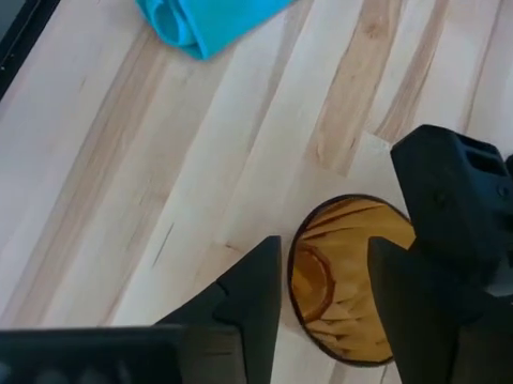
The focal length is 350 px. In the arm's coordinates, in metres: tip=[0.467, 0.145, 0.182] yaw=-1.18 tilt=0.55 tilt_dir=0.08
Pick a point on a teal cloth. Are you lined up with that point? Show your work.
Teal cloth: pixel (198, 26)
Spot straight below the gripper: (272, 252)
Offset right in the picture ≈ -0.066 m
Offset up in the picture ≈ 0.184 m
Picture right, in the arm's axes = (cos(yaw), sin(yaw)) = (cos(-1.18), sin(-1.18)) = (0.381, -0.925)
Picture up, in the arm's axes = (-sin(yaw), cos(yaw)) = (0.925, 0.381)
Move = offset right × picture right + offset up × picture up = -0.066 × (0.381, -0.925) + 0.184 × (0.925, 0.381) = (0.145, 0.131) m
New position = tip + move = (0.467, 0.145) + (0.145, 0.131) = (0.612, 0.276) m
Distance to move = √(0.145² + 0.131²) = 0.195 m
Lined up (within 0.02 m)? 0.195 ≥ 0.02, so no
